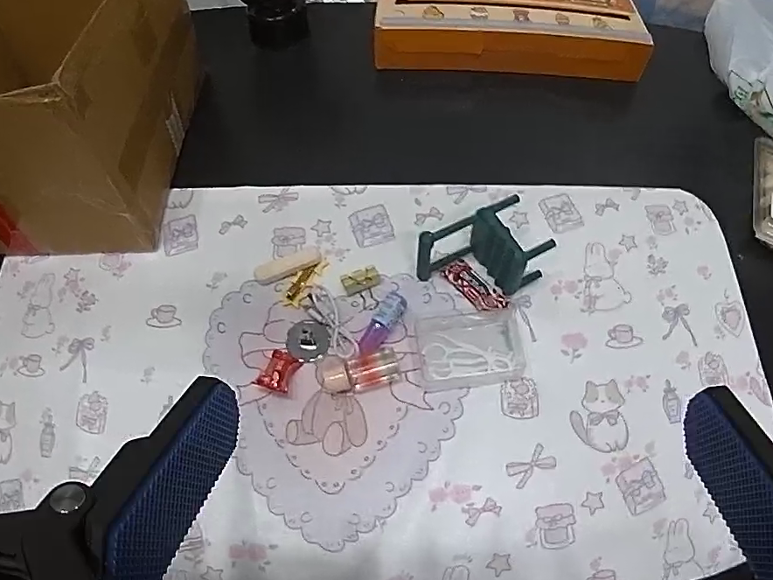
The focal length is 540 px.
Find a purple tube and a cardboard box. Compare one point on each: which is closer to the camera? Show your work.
Purple tube: at (386, 315), depth ≈ 43.7 cm
Cardboard box: at (435, 15), depth ≈ 58.4 cm
Comparison: 43.7 < 58.4
Answer: purple tube
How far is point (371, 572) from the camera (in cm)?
33.8
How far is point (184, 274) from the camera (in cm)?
45.5
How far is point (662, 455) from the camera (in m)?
0.405
